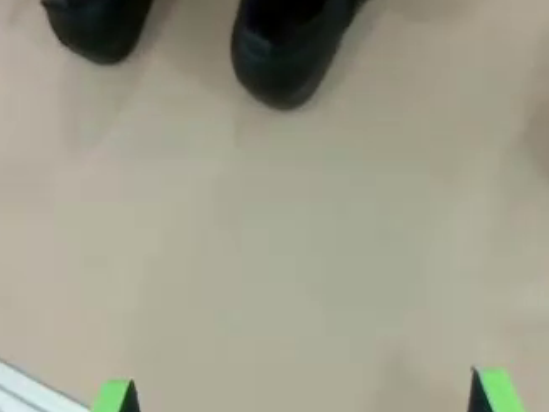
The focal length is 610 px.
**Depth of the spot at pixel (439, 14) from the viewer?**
about 47.7 centimeters

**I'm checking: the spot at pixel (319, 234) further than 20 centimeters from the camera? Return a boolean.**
true

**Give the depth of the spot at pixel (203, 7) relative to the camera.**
about 51.1 centimeters

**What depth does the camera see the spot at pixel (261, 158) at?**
about 48.2 centimeters

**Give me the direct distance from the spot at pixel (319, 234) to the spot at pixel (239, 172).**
about 8.1 centimeters

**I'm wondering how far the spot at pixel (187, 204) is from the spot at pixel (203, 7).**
about 17.3 centimeters

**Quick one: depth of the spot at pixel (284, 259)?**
about 46.7 centimeters

